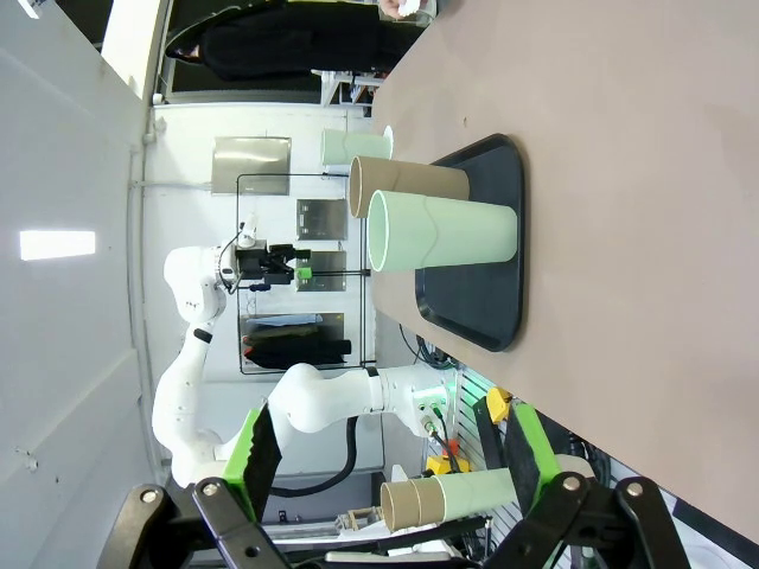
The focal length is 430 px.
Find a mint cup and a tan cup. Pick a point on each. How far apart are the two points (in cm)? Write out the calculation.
Mint cup: pixel (418, 231), depth ≈ 42.3 cm
Tan cup: pixel (372, 174), depth ≈ 53.8 cm
Gap in the image plane ≈ 10.3 cm
Depth gap = 53.8 - 42.3 = 11.5 cm
Distance = sqrt(gap in the image plane^2 + depth gap^2) = sqrt(10.3^2 + 11.5^2) = 15.4 cm
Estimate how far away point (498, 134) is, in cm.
47.2
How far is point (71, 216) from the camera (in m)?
2.40
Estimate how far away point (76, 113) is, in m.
2.25
